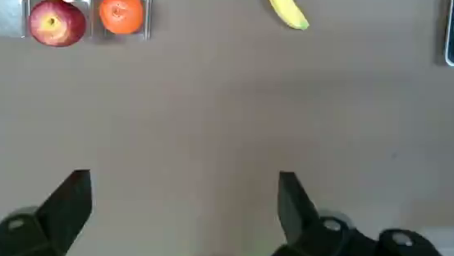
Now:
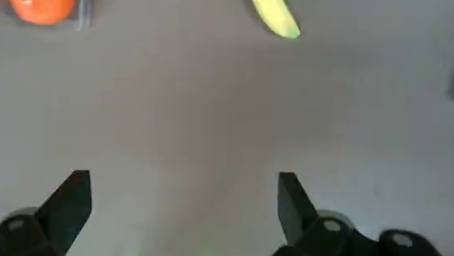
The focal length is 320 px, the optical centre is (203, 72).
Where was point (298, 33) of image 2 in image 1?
[307, 25]
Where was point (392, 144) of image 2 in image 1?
[398, 108]
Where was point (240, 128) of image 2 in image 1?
[273, 108]
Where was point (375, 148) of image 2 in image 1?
[385, 114]
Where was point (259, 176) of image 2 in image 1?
[293, 150]
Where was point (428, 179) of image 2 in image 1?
[435, 136]
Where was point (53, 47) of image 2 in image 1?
[123, 57]
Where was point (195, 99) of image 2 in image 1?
[235, 87]
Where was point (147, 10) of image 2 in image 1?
[193, 21]
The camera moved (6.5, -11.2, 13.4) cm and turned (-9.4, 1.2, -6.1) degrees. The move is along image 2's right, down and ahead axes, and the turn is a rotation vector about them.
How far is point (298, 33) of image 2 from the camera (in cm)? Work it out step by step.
In image 1: (307, 25)
Lens distortion: small
With the camera's turn undone = (307, 25) rotated by (9.4, -1.2, 6.1) degrees = (311, -18)
Shift in y = -18 − 33 = -51 px
Pixels from centre = -18 − 72 = -90 px
Depth = (focal length × move down − pixels from centre × move ahead) ÷ shift = (320 × (-11.2) − (-90) × 13.4) ÷ (-51) = (-3584 − (-1206)) ÷ (-51) = -2378 ÷ (-51) = 46.6 cm
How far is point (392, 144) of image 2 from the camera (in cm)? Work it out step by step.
In image 1: (398, 108)
Lens distortion: small
With the camera's turn undone = (398, 108) rotated by (9.4, -1.2, 6.1) degrees = (385, 75)
Shift in y = 75 − 144 = -69 px
Pixels from centre = 75 − 72 = 3 px
Depth = (focal length × move down − pixels from centre × move ahead) ÷ shift = (320 × (-11.2) − 3 × 13.4) ÷ (-69) = (-3584 − 40.2) ÷ (-69) = -3624.2 ÷ (-69) = 52.5 cm
